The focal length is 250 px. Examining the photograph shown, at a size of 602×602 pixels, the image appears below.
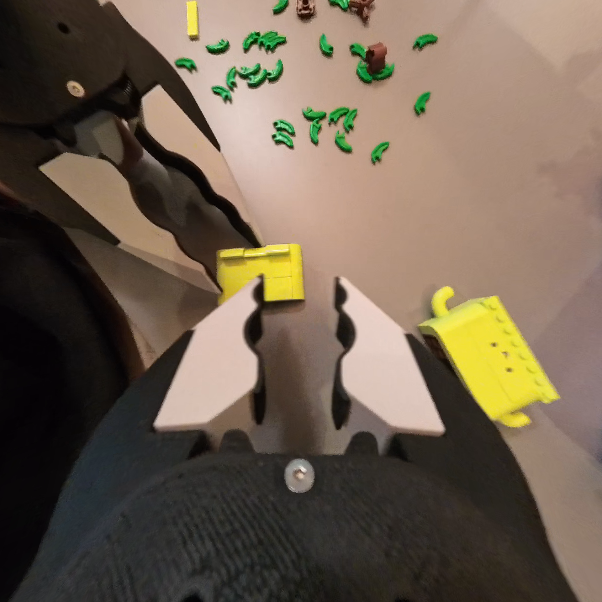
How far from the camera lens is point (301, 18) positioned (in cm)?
20.9

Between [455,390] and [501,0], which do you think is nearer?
[455,390]

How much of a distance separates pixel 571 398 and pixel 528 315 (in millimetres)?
58

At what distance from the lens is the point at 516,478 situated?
0.175 ft

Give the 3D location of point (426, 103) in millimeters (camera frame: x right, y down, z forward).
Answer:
(97, -152, 195)

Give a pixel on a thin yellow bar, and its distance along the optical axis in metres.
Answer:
[192, 19], 0.211 metres

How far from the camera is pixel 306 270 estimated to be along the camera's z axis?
0.188 m

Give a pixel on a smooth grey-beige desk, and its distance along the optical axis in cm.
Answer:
(423,211), 18.6 cm

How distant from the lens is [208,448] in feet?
0.213

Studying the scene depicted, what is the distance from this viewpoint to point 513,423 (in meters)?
0.154

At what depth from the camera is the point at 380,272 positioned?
184mm

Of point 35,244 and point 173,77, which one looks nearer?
point 173,77

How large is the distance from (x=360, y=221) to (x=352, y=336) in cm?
12.0

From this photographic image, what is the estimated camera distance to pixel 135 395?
7.0cm

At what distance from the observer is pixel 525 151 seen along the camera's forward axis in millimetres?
185

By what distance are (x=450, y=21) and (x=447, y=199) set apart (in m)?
0.149

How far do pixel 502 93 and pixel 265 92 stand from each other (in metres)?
0.182

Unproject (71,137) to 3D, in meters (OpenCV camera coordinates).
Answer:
(-0.105, -0.074, 0.115)

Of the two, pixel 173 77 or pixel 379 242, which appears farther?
pixel 379 242
